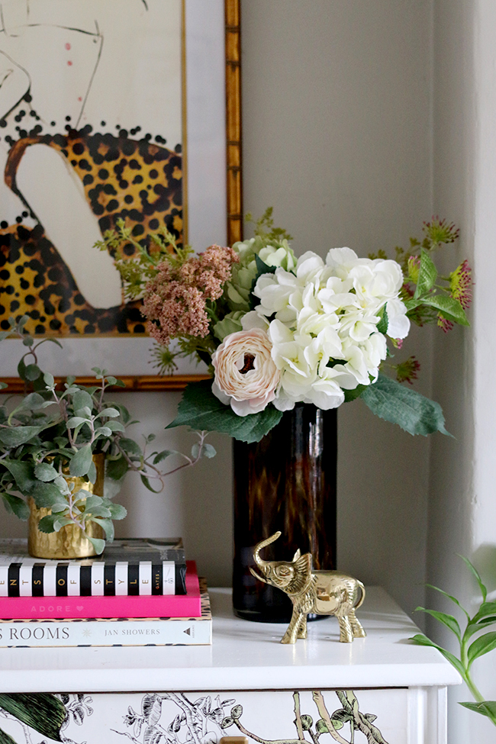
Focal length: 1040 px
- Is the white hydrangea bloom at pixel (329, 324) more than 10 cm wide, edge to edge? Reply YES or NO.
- YES
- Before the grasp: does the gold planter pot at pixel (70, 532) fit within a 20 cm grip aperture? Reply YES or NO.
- YES
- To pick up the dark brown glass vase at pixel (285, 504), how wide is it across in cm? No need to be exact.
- 11 cm
